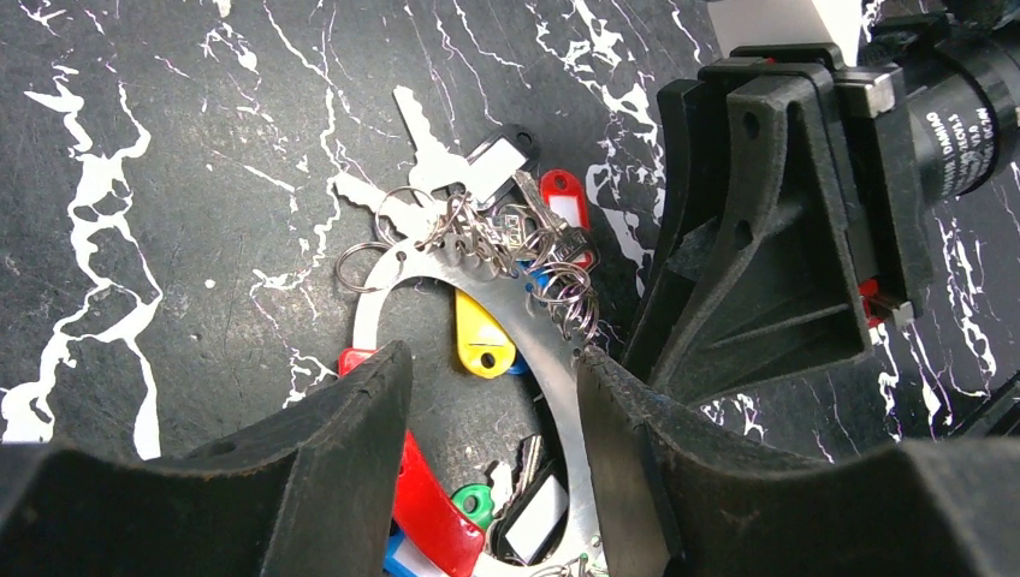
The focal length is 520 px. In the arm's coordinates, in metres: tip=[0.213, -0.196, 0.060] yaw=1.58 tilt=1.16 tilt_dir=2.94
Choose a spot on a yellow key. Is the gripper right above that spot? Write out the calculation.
Yellow key: at (486, 351)
Spot straight below the gripper: (439, 369)
Gap right in the image: about 0.015 m
Gap up in the image: about 0.007 m
Image right, in the arm's axes = (cos(yaw), sin(yaw)) = (cos(1.58), sin(1.58)) = (-0.009, 1.000)
Image up, in the arm's axes = (-sin(yaw), cos(yaw)) = (-1.000, -0.009)
Move = gap right * image right + gap up * image up = 0.015 * (-0.009, 1.000) + 0.007 * (-1.000, -0.009) = (-0.007, 0.015) m
Goal = tip + move = (0.213, -0.196) + (-0.007, 0.015) = (0.206, -0.181) m
Length of the move = sqrt((-0.007)^2 + 0.015^2) = 0.017 m
Lined up (within 0.02 m)? 0.017 < 0.02, so yes
